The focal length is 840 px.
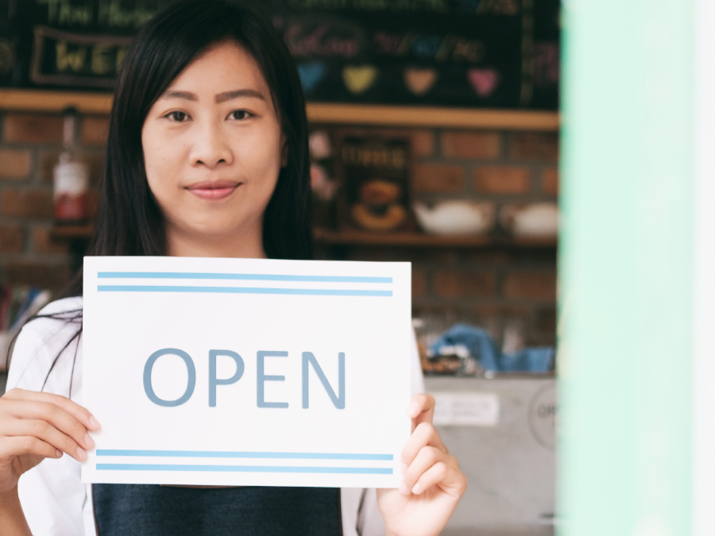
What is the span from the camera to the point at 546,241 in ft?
11.2

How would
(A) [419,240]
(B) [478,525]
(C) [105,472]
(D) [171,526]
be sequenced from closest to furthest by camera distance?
(C) [105,472] < (D) [171,526] < (B) [478,525] < (A) [419,240]

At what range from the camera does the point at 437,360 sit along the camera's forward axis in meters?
2.51

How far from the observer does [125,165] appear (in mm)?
1077

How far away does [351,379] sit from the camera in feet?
2.92

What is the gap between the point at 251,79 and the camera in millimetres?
1057

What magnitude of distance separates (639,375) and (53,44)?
9.99ft

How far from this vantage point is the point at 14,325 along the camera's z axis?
2870mm

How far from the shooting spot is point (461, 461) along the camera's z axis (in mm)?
2372

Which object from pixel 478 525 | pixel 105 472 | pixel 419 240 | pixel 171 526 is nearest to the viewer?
pixel 105 472

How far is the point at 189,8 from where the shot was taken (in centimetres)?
108

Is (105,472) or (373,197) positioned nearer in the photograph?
(105,472)

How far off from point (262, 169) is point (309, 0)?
240cm

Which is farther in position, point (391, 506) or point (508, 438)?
point (508, 438)

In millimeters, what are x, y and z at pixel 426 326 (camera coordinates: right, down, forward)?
(269, 231, 3309)

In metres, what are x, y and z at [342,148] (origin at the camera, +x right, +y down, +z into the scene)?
(-0.06, -0.49, 3.43)

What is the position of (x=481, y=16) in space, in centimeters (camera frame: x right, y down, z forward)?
(49, -100, 337)

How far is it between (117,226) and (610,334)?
74cm

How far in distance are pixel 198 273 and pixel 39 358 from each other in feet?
1.01

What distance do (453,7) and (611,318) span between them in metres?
3.03

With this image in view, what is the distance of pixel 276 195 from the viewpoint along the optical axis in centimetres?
116

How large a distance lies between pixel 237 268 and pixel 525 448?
1709mm

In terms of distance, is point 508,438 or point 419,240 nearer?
point 508,438
